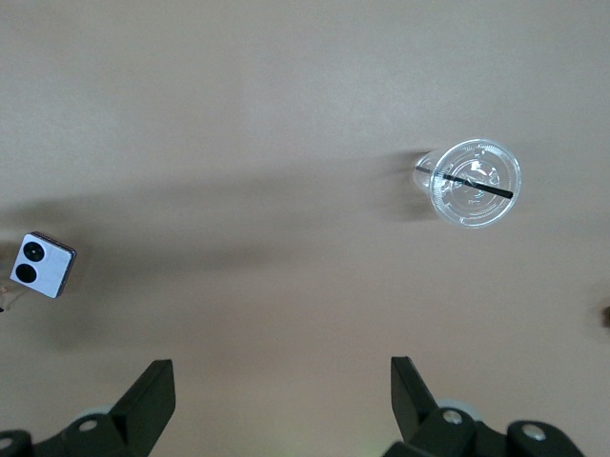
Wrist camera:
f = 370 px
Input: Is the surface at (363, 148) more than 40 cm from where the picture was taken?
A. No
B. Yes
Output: B. Yes
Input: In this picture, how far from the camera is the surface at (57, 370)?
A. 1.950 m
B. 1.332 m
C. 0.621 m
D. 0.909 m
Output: C. 0.621 m
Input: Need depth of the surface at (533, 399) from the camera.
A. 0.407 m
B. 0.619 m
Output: B. 0.619 m
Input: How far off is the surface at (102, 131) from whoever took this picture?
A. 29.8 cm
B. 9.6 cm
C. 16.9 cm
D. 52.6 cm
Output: D. 52.6 cm
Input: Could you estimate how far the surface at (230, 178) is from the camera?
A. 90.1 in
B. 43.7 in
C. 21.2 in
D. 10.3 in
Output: C. 21.2 in
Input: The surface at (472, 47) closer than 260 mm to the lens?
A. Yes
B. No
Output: B. No
